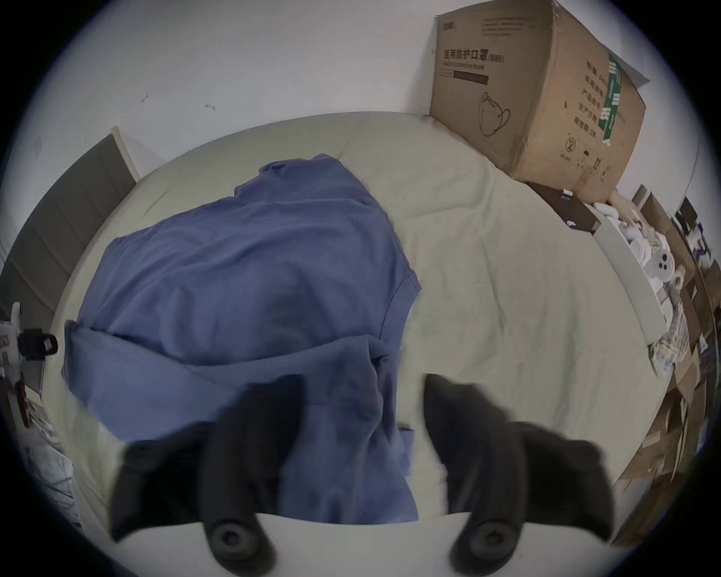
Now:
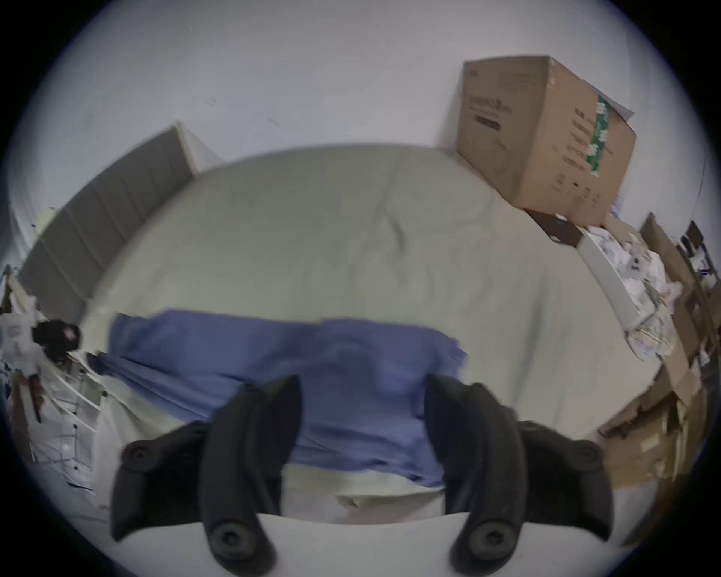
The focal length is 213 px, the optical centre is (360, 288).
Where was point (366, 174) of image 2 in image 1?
[309, 149]
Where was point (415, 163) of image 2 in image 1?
[377, 130]
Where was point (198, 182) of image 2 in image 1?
[137, 190]
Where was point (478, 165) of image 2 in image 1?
[460, 129]
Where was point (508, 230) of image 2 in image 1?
[515, 214]
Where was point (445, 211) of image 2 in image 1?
[421, 188]
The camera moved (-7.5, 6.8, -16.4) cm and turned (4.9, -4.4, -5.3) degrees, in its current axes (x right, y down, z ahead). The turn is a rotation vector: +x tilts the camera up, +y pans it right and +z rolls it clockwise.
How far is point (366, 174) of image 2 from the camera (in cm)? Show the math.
In image 1: (309, 149)
Lens distortion: too large to triangulate
Estimated depth: about 61.2 cm
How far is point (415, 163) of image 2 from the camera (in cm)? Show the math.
In image 1: (377, 130)
Lens distortion: too large to triangulate
Estimated depth: about 68.5 cm
